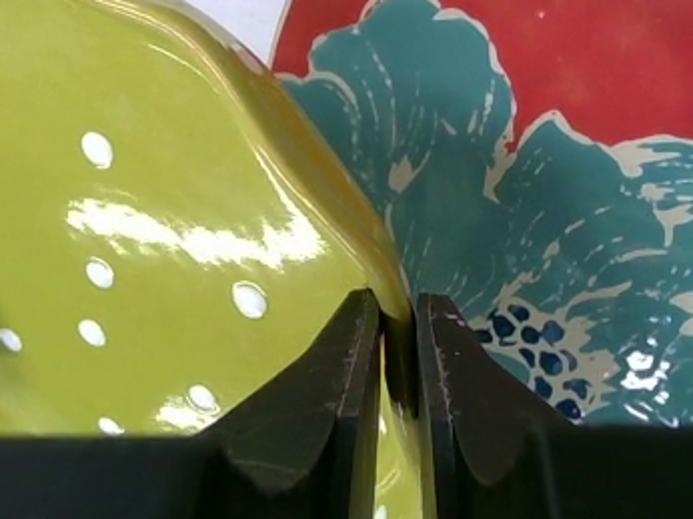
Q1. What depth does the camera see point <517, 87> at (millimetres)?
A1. Approx. 203 mm.

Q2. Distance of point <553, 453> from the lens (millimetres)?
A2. Approx. 39 mm.

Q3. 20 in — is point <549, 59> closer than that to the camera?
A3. Yes.

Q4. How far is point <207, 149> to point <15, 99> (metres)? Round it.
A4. Approx. 0.05 m.

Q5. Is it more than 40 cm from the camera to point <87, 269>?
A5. No.

